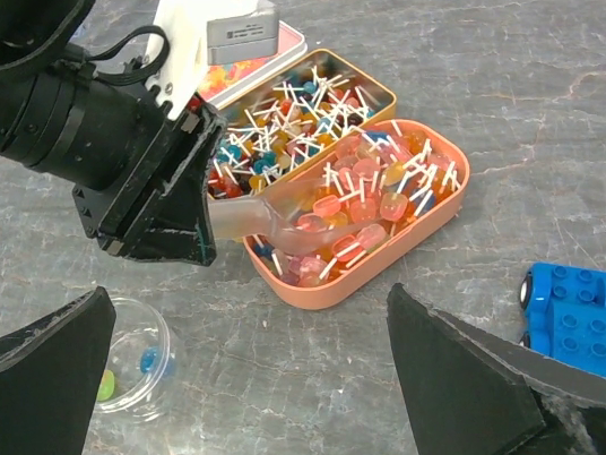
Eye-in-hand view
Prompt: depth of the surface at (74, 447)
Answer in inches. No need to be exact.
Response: About 4in.

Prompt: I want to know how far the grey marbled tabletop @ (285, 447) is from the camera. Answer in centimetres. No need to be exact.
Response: About 34cm.

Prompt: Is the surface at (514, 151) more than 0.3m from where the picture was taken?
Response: Yes.

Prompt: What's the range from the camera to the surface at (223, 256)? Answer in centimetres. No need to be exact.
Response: About 43cm.

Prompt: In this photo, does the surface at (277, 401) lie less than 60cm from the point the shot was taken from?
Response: Yes.

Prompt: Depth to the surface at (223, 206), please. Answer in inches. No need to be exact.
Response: About 14in.

